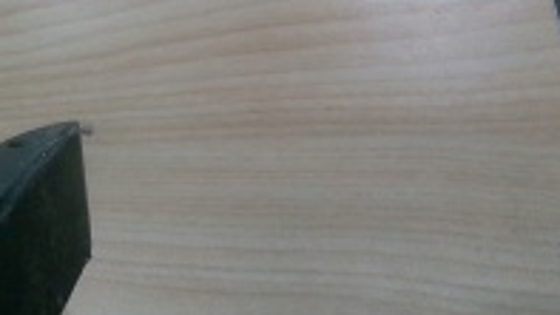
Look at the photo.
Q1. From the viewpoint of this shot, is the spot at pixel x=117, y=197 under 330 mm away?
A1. yes

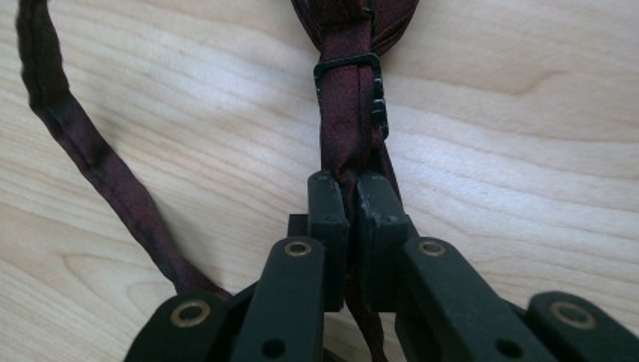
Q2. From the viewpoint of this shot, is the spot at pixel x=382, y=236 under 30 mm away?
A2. no

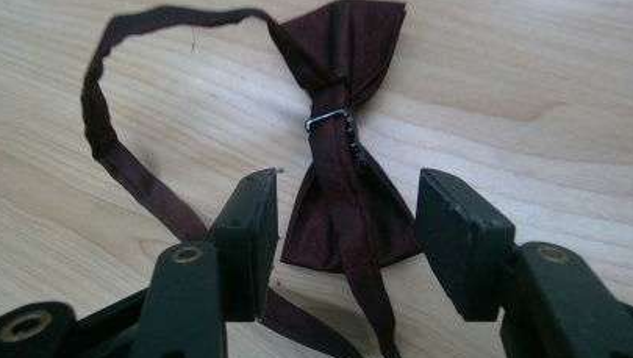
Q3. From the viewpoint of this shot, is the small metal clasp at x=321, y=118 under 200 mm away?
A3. yes

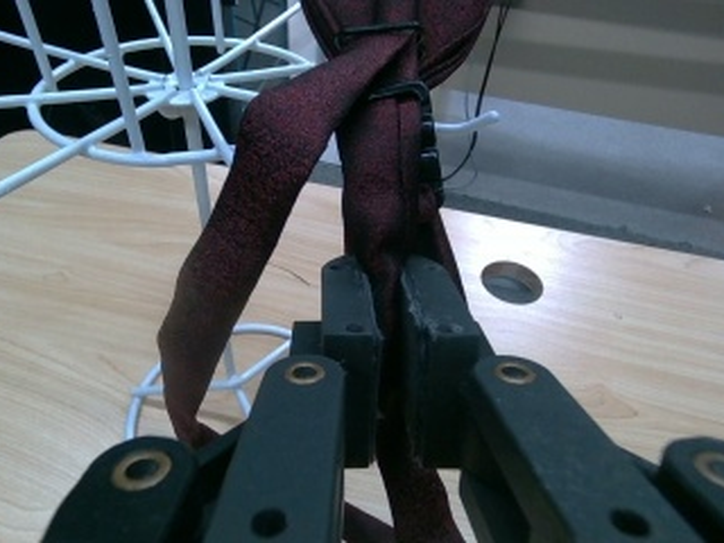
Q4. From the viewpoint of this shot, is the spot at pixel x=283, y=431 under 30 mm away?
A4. no

